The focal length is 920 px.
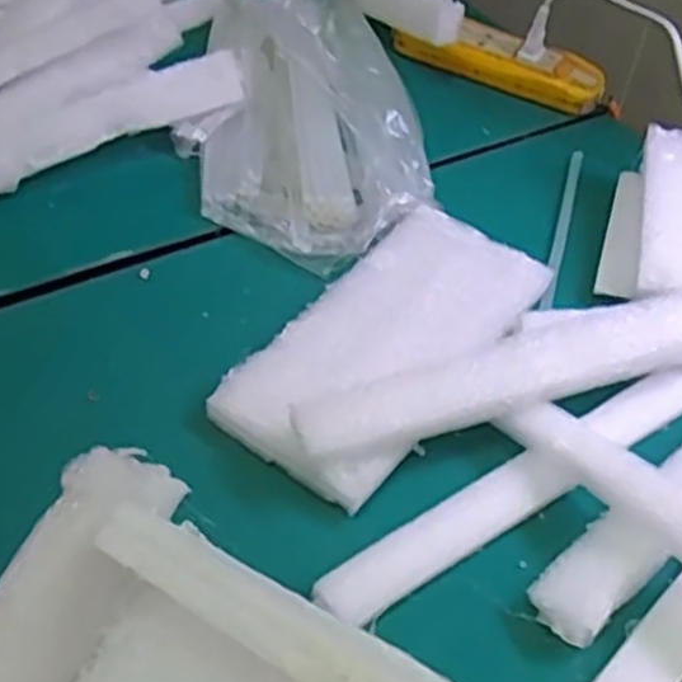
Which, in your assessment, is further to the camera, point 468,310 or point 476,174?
point 476,174

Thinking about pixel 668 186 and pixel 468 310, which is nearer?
pixel 468 310

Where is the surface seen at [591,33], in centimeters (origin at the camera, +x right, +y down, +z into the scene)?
(25.0, -30.7, 92.5)

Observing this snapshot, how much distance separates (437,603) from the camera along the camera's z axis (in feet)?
1.456

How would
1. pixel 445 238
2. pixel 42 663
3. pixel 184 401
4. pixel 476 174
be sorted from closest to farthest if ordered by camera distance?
1. pixel 42 663
2. pixel 184 401
3. pixel 445 238
4. pixel 476 174

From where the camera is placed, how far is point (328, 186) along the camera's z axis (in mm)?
642

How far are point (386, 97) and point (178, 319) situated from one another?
25.7 cm

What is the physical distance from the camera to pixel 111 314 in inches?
22.48

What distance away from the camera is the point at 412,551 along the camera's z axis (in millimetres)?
456

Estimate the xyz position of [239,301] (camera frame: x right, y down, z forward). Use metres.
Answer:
(-0.064, -0.025, 0.588)

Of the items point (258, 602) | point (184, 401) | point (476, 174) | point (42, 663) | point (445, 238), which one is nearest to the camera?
point (258, 602)

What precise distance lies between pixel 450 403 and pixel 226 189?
25.3 centimetres

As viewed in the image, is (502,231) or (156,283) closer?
(156,283)

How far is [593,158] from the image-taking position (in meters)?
0.725

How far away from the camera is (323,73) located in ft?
2.293

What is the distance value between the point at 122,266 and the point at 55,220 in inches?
3.23

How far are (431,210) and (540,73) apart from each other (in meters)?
0.224

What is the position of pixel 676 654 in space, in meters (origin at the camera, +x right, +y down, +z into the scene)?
(0.157, 0.147, 0.424)

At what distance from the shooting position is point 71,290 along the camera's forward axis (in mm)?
583

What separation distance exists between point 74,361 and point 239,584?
1.059 feet

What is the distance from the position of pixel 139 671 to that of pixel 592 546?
0.807 feet

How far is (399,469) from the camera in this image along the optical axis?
500 millimetres

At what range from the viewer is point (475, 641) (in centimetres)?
43.3
